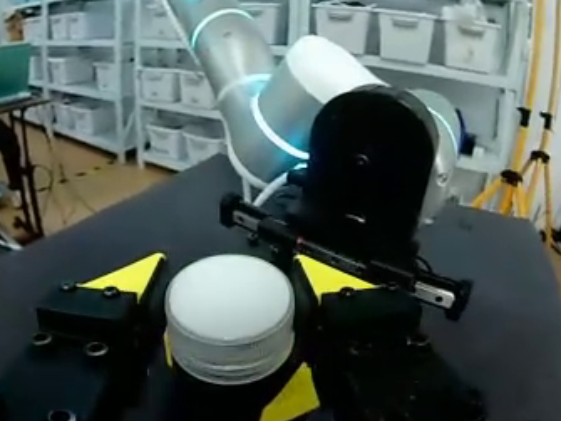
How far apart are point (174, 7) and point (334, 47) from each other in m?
0.306

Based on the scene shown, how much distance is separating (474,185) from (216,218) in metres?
1.913

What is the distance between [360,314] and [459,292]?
0.303 feet

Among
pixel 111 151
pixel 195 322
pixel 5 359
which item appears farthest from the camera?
pixel 111 151

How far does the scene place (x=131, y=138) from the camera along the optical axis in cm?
237.4

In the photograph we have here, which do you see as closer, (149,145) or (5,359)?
(5,359)

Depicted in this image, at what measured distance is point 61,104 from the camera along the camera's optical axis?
98.16 inches

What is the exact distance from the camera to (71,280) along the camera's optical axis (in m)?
0.351

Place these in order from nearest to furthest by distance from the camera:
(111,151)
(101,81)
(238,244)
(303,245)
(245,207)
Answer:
(303,245), (245,207), (238,244), (101,81), (111,151)

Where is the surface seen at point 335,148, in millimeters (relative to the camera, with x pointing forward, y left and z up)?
(180, -29, 31)

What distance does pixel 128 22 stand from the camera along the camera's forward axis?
201.5 cm

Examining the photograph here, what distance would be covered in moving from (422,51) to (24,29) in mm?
3616

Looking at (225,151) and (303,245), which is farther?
(225,151)

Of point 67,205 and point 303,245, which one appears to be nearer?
point 303,245

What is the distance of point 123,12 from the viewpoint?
1.925m

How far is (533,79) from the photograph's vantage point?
115.6cm

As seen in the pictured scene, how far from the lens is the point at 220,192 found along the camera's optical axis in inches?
23.51

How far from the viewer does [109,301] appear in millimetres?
91

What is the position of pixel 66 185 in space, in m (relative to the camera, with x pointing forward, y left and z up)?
(1.968, 1.365, 0.108)

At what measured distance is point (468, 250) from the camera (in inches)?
19.28

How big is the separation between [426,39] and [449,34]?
0.118 metres

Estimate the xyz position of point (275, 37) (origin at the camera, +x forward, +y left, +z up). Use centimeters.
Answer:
(168.8, 1.1, 89.4)

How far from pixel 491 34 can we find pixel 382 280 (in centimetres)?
160.2
